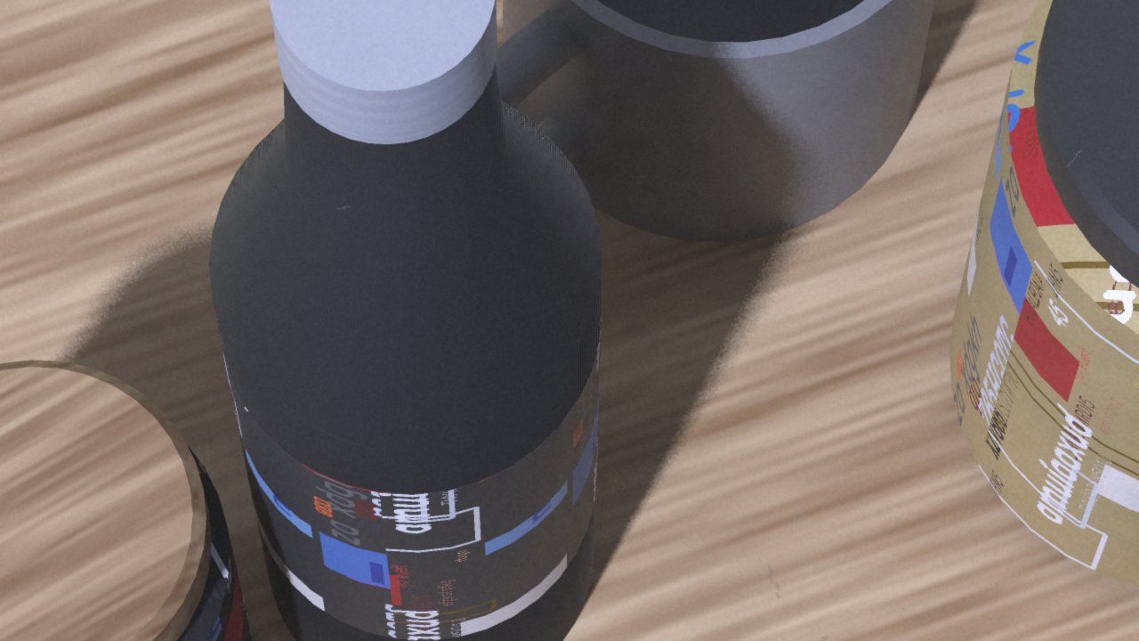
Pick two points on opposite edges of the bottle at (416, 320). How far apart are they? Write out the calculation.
Real size ≈ 5.8 cm
Opposite edges: (217, 320), (600, 320)
Size in the image = 600 − 217 = 383 px
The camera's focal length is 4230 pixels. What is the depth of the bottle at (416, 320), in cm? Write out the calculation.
Depth = focal length × real size ÷ size in the image = 4230 × 5.8 ÷ 383 = 64.1 cm
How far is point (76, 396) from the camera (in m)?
0.678
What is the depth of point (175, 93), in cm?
80.8
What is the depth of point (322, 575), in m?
0.708
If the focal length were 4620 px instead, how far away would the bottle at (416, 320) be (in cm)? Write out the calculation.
Depth = focal length × real size ÷ size in the image = 4620 × 5.8 ÷ 383 = 70.0 cm
